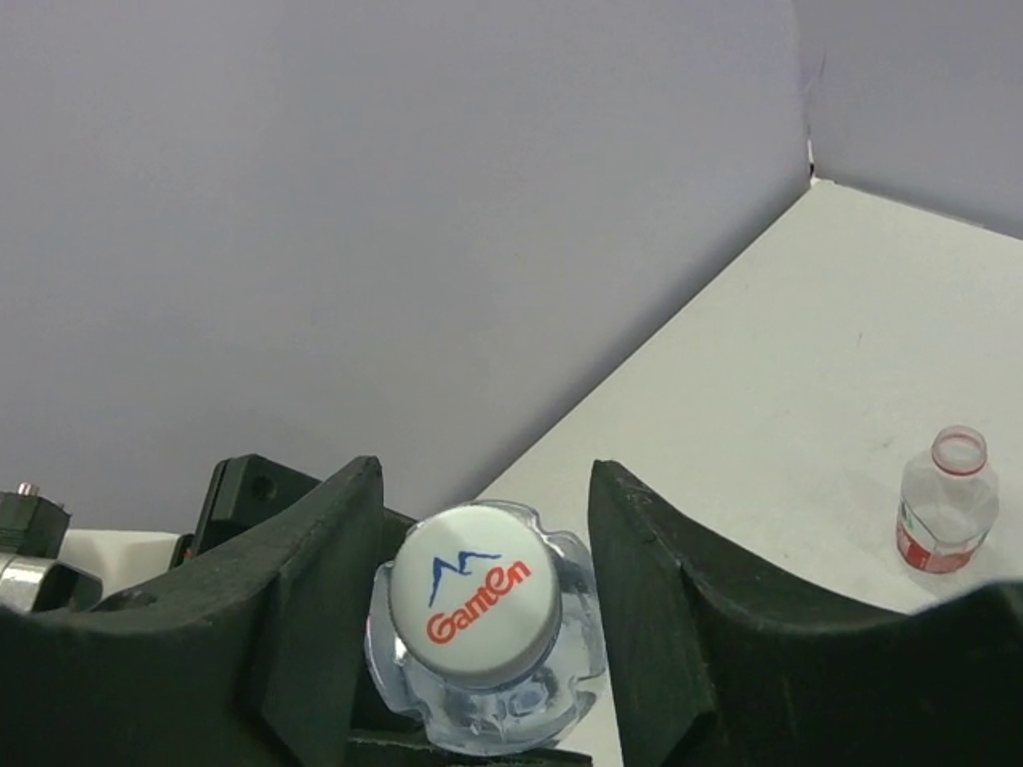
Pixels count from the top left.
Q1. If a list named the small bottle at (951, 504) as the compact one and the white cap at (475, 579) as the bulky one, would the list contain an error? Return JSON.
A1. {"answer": "yes"}

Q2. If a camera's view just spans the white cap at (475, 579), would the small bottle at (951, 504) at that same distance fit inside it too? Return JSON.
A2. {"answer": "no"}

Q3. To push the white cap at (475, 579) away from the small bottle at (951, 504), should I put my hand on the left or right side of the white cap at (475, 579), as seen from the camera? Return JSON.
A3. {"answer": "right"}

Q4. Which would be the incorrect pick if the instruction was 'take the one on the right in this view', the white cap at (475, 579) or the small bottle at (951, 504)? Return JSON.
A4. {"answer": "the white cap"}

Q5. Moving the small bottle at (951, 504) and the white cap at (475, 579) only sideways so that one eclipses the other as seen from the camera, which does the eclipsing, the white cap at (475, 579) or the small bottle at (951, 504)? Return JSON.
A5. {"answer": "the white cap"}

